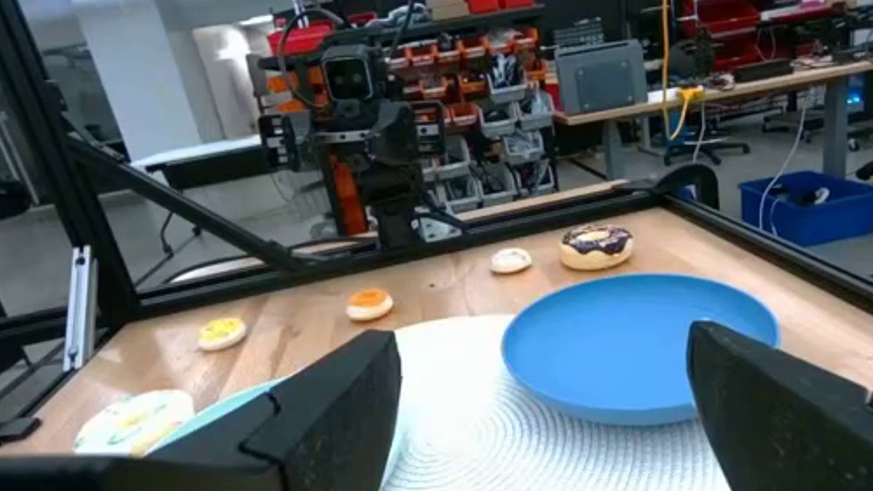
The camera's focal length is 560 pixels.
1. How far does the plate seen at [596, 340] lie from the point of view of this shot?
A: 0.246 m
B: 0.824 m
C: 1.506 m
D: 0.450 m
D: 0.450 m
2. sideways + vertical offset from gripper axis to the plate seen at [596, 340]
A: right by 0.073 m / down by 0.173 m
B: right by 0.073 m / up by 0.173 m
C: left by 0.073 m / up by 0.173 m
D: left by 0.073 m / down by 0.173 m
A: right by 0.073 m / down by 0.173 m
